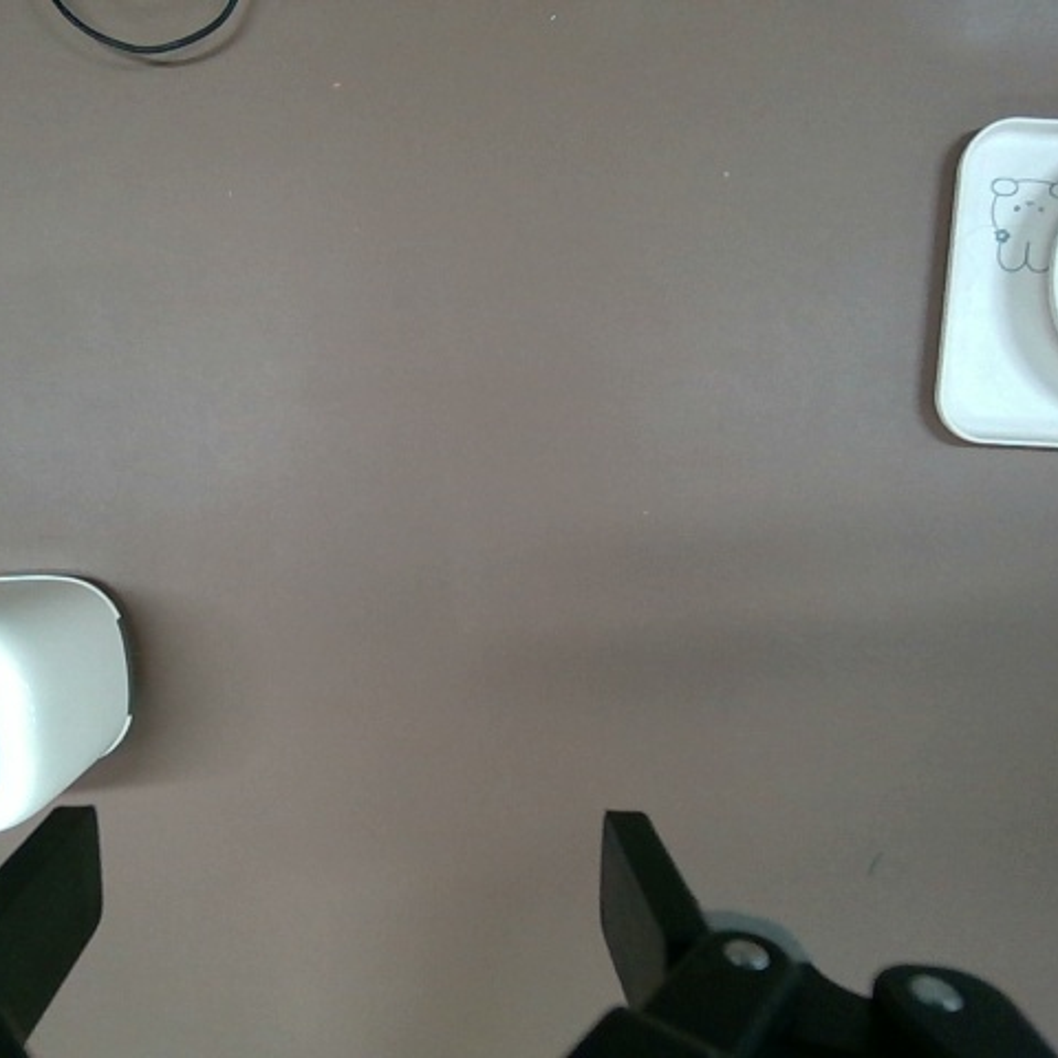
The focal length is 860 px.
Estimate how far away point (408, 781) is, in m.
0.622
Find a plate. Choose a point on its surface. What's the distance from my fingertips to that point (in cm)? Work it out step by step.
Where the fingertips would meet: pixel (350, 861), depth: about 16.4 cm
Plate: pixel (1010, 386), depth: about 59.9 cm
Forward = object depth - fingertip depth = 59.9 - 16.4 = 43.5 cm
Right of the fingertips: about 44.0 cm
Down from the fingertips: about -17.0 cm
Straight-line distance = sqrt(forward^2 + right^2 + down^2) = sqrt(43.5^2 + 44.0^2 + (-17.0)^2) = 64.2 cm
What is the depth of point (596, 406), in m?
0.604
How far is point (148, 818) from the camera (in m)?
0.624
